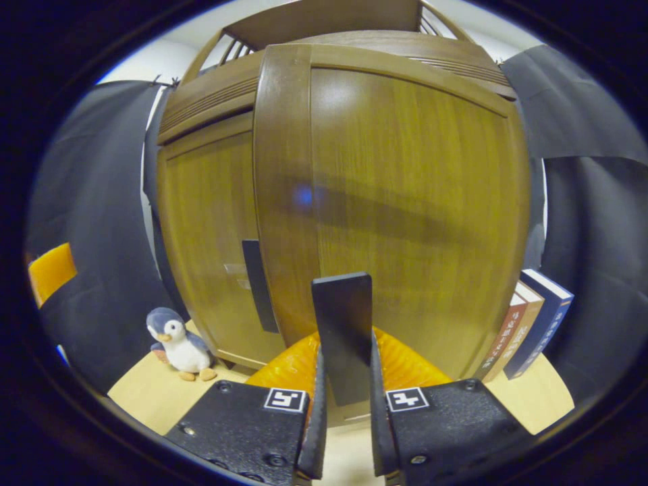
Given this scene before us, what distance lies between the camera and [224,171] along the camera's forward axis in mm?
248

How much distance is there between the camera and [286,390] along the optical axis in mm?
66

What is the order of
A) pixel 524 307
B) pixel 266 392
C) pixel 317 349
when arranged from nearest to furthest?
pixel 266 392
pixel 317 349
pixel 524 307

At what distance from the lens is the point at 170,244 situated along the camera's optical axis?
0.305m

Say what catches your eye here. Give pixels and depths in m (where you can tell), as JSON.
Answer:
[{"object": "wooden worktop", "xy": [136, 398]}, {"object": "penguin toy", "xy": [180, 345], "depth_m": 0.388}]

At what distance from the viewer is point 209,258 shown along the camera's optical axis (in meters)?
0.295

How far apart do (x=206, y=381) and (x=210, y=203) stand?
517 millimetres

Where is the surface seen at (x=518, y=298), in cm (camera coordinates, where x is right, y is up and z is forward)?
(32.1, -10.3, 23.9)

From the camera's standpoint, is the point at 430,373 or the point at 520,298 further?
the point at 520,298

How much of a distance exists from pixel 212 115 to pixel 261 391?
35.0cm

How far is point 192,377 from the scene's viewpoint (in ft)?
1.276

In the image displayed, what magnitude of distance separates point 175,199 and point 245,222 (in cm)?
14.8

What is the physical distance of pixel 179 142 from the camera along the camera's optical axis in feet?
0.842

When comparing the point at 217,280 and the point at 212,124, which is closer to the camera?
the point at 212,124

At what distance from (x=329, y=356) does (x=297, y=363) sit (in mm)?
22

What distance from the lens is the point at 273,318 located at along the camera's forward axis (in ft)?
0.863

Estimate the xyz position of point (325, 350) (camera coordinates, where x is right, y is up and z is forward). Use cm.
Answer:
(0.0, -6.9, 10.9)

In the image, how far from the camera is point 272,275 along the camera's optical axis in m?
0.139
